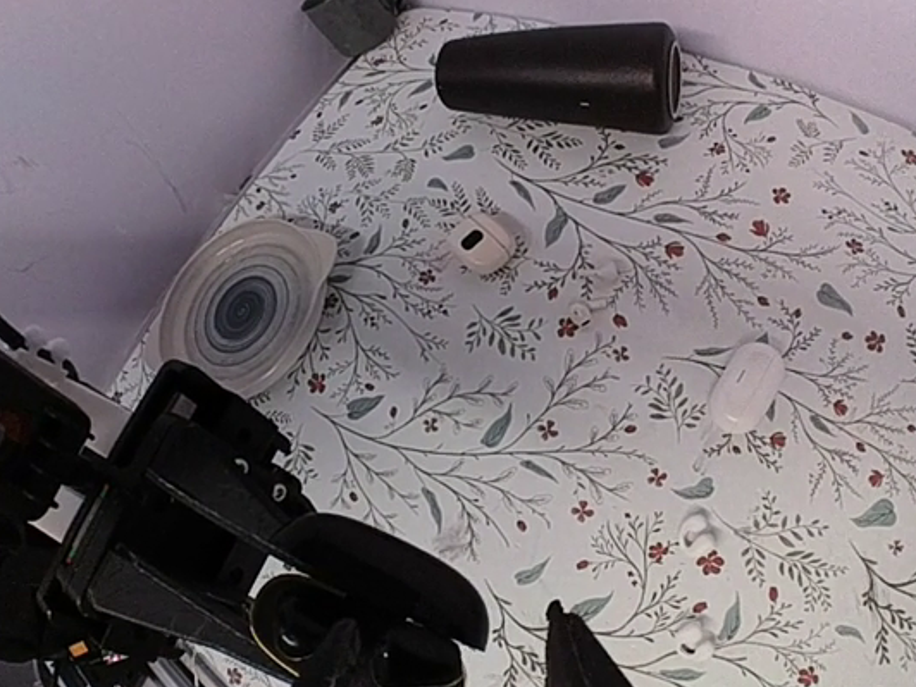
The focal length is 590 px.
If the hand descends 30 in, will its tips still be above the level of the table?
Nope.

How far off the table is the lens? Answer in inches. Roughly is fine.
16 in.

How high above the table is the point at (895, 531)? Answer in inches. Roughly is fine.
0 in.

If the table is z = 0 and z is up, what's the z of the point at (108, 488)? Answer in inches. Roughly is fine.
11 in.

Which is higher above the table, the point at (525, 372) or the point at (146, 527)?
The point at (146, 527).

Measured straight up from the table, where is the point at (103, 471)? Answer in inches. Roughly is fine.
11 in.

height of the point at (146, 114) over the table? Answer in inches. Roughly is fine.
5 in.

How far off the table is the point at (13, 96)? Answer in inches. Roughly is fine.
10 in.

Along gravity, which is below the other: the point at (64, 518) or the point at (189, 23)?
The point at (189, 23).

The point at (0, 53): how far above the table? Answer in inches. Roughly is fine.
12 in.

